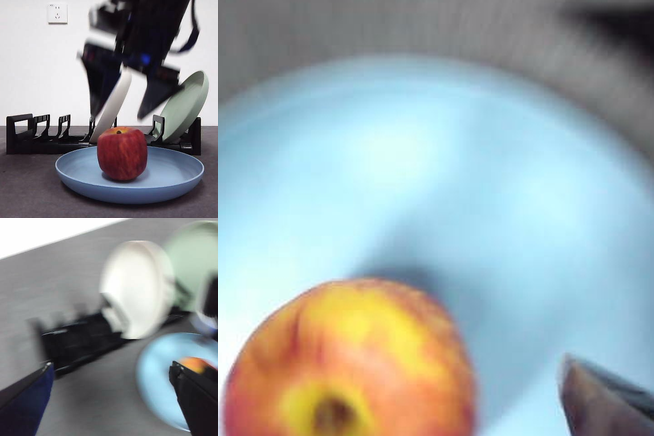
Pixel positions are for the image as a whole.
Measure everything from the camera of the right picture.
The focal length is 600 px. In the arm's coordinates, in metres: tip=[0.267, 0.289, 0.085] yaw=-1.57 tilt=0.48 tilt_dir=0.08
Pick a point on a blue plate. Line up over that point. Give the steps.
Blue plate: at (566, 244)
Spot straight below the gripper: (363, 370)
Error right in the picture: about 0.066 m
Error up in the picture: about 0.038 m
Picture right, in the arm's axes = (cos(yaw), sin(yaw)) = (cos(-1.57), sin(-1.57)) = (0.001, -1.000)
Picture up, in the arm's axes = (-sin(yaw), cos(yaw)) = (1.000, 0.001)
Move = error right * picture right + error up * picture up = 0.066 * (0.001, -1.000) + 0.038 * (1.000, 0.001) = (0.038, -0.066) m
Target = tip + move = (0.267, 0.289) + (0.038, -0.066) = (0.305, 0.223) m
Length of the move = sqrt(0.038^2 + (-0.066)^2) = 0.076 m
Lined up to begin with (within 0.02 m)? 0.076 >= 0.02, so no
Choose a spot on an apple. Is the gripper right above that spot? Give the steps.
Apple: at (347, 403)
Spot straight below the gripper: (363, 370)
Error right in the picture: about -0.003 m
Error up in the picture: about -0.008 m
Picture right, in the arm's axes = (cos(yaw), sin(yaw)) = (cos(-1.57), sin(-1.57)) = (0.001, -1.000)
Picture up, in the arm's axes = (-sin(yaw), cos(yaw)) = (1.000, 0.001)
Move = error right * picture right + error up * picture up = -0.003 * (0.001, -1.000) + (-0.008) * (1.000, 0.001) = (-0.008, 0.003) m
Target = tip + move = (0.267, 0.289) + (-0.008, 0.003) = (0.259, 0.292) m
Length of the move = sqrt((-0.008)^2 + 0.003^2) = 0.009 m
Lined up (within 0.02 m)? 0.009 < 0.02, so yes
